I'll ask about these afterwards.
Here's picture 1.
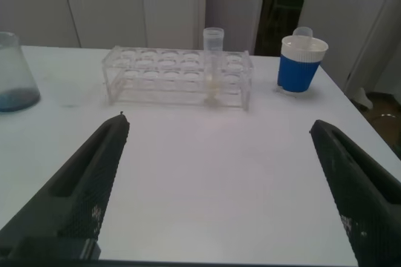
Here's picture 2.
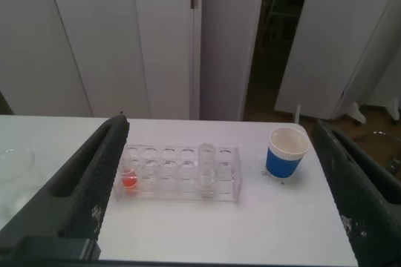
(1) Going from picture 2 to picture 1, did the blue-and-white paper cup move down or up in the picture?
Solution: up
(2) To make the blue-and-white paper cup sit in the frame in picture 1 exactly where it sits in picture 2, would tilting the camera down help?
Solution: no
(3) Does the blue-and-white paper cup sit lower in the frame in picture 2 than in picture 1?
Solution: yes
